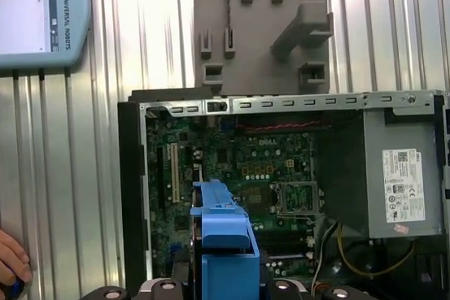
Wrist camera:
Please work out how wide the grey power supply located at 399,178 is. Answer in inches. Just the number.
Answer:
6
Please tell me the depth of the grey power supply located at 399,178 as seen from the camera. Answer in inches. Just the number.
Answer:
13
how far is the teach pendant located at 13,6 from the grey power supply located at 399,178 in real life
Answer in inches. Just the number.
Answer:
22
